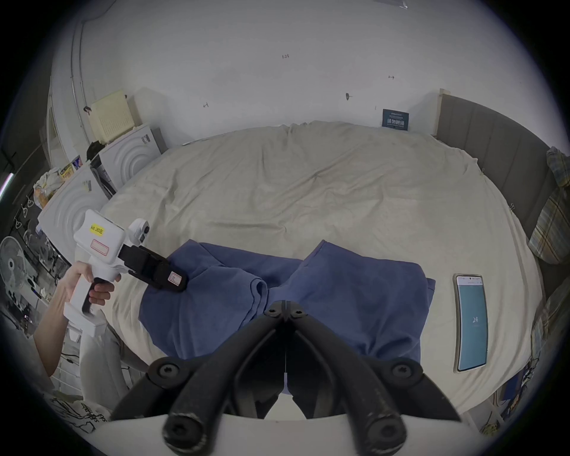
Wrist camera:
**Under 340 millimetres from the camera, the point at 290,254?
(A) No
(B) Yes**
B

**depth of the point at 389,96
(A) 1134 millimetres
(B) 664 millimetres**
B

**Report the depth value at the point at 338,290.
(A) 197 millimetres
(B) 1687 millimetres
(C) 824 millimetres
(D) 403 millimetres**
A

